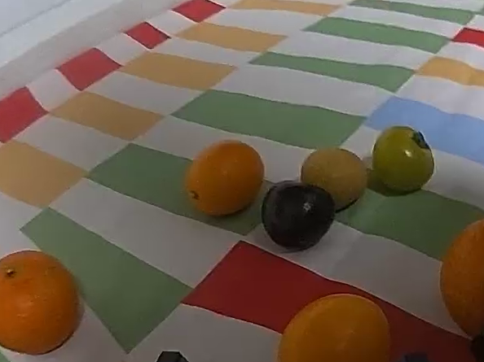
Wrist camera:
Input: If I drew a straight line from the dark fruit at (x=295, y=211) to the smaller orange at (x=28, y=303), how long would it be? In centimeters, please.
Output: About 10.5 centimetres
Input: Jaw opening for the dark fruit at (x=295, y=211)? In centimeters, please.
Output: About 2.7 centimetres
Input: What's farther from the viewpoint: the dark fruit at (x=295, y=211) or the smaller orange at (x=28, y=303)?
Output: The dark fruit
